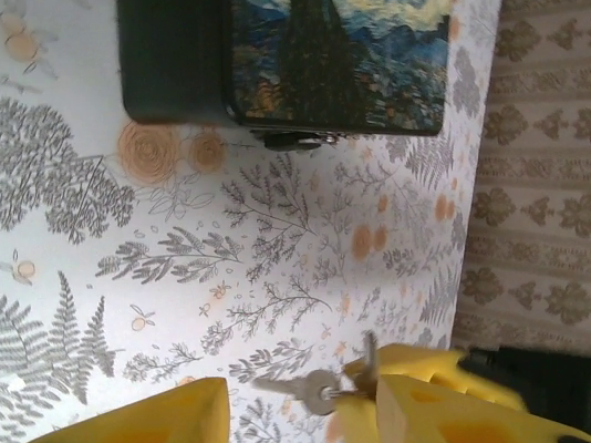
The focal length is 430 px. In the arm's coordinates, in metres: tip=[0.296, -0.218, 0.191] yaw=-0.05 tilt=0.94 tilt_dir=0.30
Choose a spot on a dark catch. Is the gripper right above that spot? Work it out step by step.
Dark catch: at (292, 140)
Spot straight below the gripper: (7, 275)
Error right in the image ~ 0.167 m
Error up in the image ~ 0.065 m
Image right, in the arm's axes = (cos(yaw), sin(yaw)) = (cos(-0.05), sin(-0.05)) = (0.999, -0.050)
Image up, in the arm's axes = (-sin(yaw), cos(yaw)) = (0.050, 0.999)
Move = error right * image right + error up * image up = 0.167 * (0.999, -0.050) + 0.065 * (0.050, 0.999) = (0.170, 0.057) m
New position = tip + move = (0.296, -0.218) + (0.170, 0.057) = (0.466, -0.161) m
Length of the move = sqrt(0.170**2 + 0.057**2) = 0.179 m
Lined up (within 0.02 m)? 0.179 >= 0.02, so no
